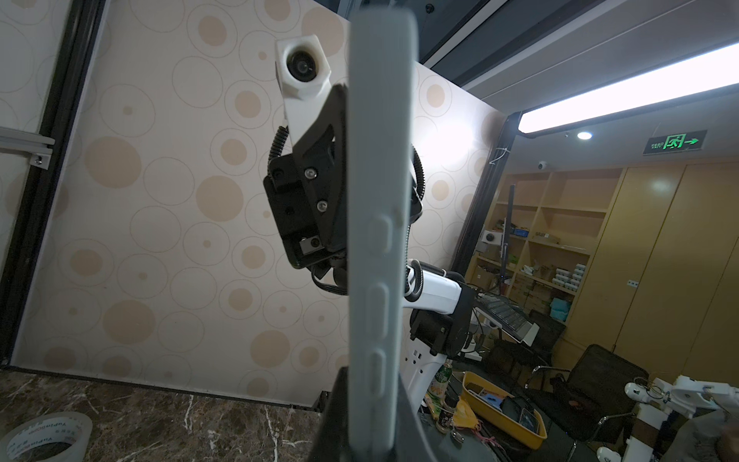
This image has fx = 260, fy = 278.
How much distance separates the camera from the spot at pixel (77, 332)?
around 602 millimetres
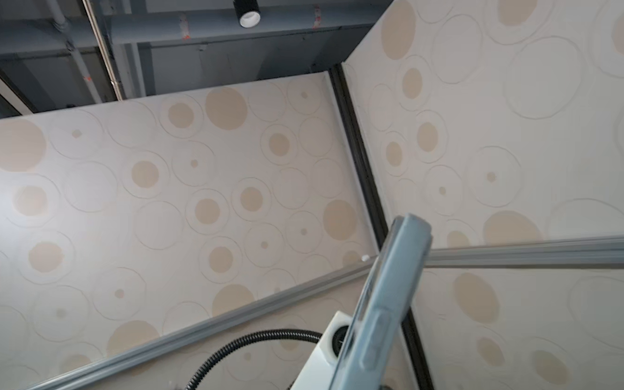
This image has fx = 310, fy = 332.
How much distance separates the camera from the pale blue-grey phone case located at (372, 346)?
around 92 millimetres
